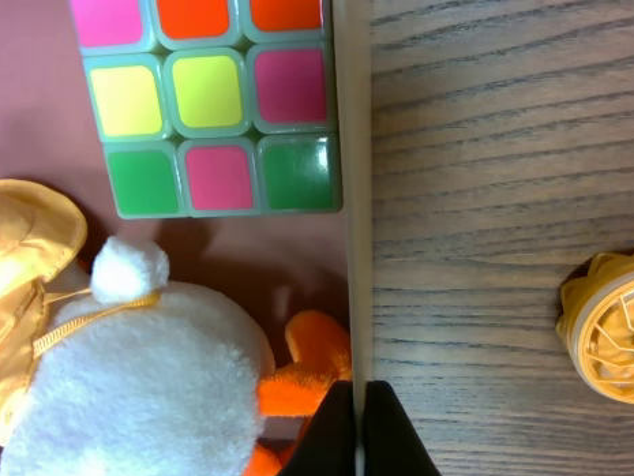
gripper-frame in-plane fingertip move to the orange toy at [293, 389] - left 2.0 centimeters / down 3.2 centimeters
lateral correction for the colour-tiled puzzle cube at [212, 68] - left
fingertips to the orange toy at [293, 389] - 5.5 centimeters
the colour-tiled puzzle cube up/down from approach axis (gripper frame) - up 6.6 centimeters
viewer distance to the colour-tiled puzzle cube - 10.2 centimeters
